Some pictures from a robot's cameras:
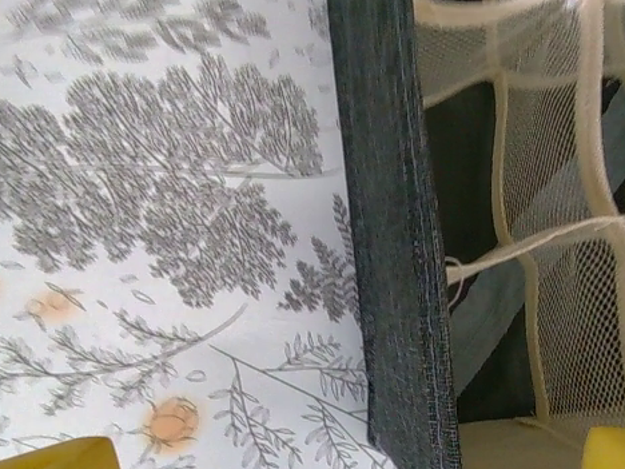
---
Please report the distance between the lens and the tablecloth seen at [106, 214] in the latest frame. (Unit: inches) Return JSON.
{"result_in": 9}
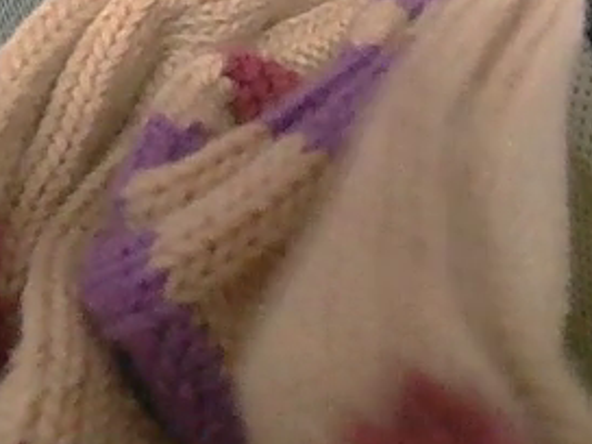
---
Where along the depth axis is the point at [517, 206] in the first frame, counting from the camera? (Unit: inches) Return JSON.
{"result_in": 9}
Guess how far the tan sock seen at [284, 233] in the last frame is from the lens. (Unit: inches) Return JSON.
{"result_in": 3}
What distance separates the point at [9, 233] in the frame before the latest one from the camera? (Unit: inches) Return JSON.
{"result_in": 8}
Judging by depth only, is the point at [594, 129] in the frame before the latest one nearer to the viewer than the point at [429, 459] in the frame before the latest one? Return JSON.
{"result": false}
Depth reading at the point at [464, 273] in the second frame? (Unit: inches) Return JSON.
{"result_in": 3}
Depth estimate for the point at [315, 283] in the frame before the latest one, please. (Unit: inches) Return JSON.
{"result_in": 9}
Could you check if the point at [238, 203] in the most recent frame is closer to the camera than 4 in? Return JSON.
{"result": true}
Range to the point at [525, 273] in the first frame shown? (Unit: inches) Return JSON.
{"result_in": 9}
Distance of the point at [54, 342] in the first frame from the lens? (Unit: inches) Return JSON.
{"result_in": 8}
